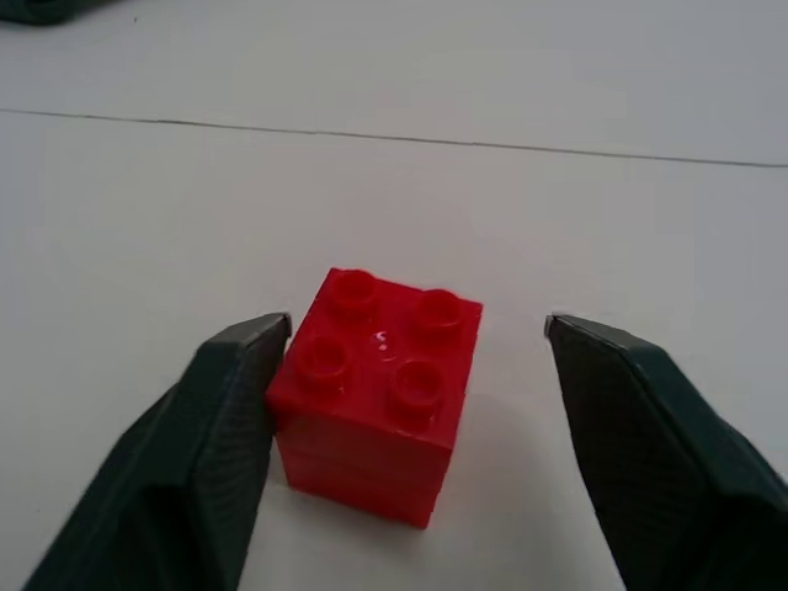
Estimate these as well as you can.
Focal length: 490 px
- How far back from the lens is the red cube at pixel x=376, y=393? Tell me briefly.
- The estimated depth of the red cube at pixel x=376, y=393 from the camera is 8 centimeters.
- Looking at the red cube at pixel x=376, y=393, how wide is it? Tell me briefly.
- In reality, the red cube at pixel x=376, y=393 is 3 centimeters wide.
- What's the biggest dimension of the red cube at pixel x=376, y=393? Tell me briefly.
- The object referred to as the red cube at pixel x=376, y=393 is roughly 5 centimeters long.
